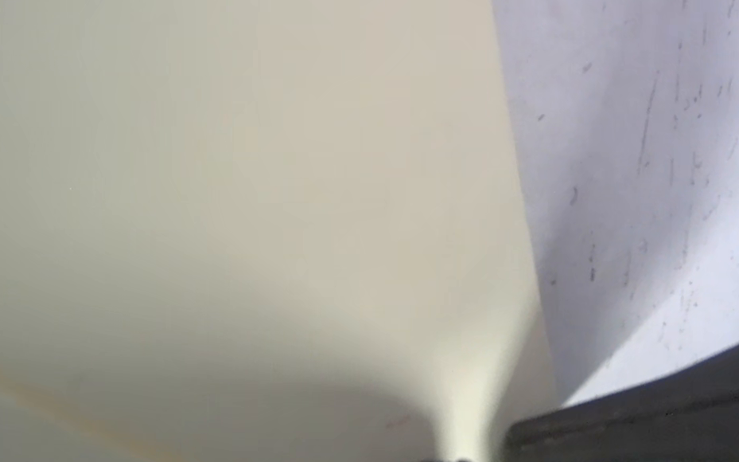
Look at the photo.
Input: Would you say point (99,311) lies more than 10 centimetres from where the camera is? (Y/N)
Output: N
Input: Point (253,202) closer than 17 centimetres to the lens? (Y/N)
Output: Y
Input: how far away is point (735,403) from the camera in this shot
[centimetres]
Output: 8.2
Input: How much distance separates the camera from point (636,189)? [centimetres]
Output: 12.0
